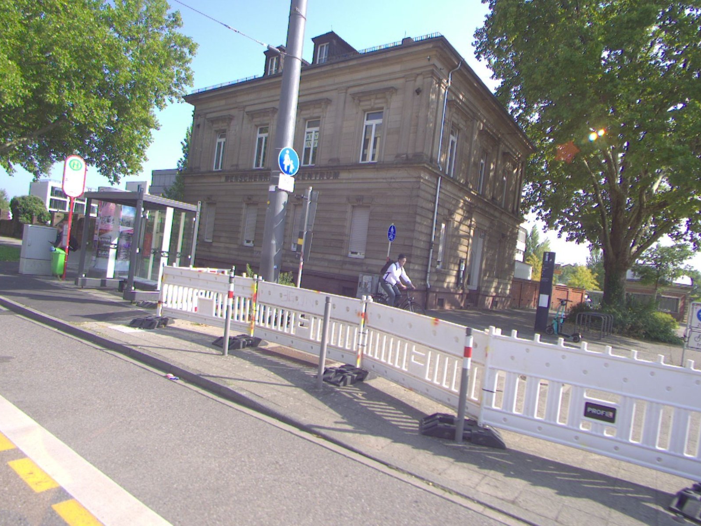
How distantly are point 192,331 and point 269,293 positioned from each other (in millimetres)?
1976

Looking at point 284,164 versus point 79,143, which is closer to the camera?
point 284,164

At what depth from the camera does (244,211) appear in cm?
2263

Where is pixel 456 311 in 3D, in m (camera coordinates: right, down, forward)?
(4.65, 2.04, 18.76)

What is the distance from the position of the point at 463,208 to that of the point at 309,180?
23.4 feet

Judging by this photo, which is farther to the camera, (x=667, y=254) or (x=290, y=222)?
(x=667, y=254)

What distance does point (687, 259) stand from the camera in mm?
31275

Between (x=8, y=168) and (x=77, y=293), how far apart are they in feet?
103

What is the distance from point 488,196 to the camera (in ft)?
73.3

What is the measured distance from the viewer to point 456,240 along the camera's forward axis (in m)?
19.4

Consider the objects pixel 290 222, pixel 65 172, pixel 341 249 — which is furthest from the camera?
pixel 290 222

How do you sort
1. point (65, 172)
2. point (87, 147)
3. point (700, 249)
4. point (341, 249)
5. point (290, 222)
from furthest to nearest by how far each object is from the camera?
point (87, 147) > point (700, 249) > point (290, 222) > point (341, 249) > point (65, 172)

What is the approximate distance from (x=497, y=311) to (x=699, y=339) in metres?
11.5

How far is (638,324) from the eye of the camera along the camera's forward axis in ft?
66.2

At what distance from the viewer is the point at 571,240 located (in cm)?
3104

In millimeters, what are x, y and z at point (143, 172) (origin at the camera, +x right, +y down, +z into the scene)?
(-14809, -6198, 31553)

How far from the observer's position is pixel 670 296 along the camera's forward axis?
38.4 meters

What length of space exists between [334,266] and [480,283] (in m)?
8.24

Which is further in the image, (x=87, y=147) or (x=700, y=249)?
(x=87, y=147)

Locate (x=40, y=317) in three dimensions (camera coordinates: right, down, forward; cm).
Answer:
(-565, 96, 804)

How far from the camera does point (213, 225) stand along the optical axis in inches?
965

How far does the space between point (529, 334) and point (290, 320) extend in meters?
10.1

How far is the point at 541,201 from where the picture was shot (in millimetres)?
30646
